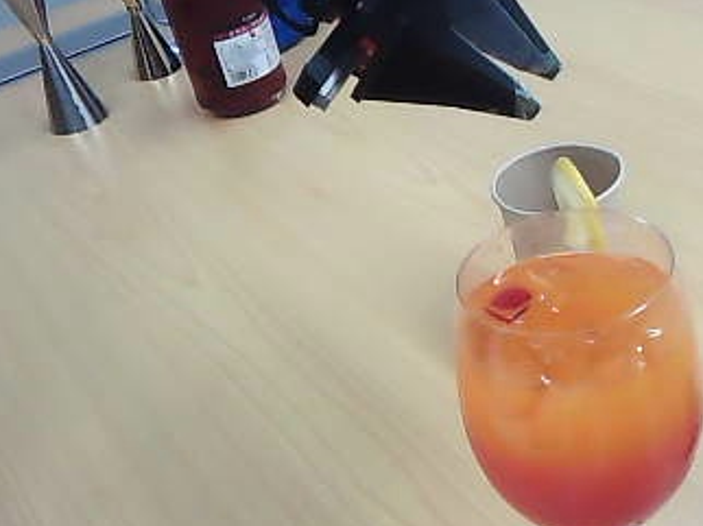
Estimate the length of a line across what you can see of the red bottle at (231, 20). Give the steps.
Actual size ≈ 8.4 cm
Opposite edges: (177, 39), (266, 9)
Size in pixels = √((266 - 177)² + (39 - 9)²) = 94 px
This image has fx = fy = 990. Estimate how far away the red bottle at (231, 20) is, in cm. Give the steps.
Distance from the camera = focal length · actual size / size in pixels = 990 · 8.4 / 94 = 88.5 cm
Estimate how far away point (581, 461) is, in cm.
28.5
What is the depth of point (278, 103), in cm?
94.3
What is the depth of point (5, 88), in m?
1.127
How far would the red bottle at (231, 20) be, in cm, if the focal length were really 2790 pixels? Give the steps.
Distance from the camera = focal length · actual size / size in pixels = 2790 · 8.4 / 94 = 249.3 cm
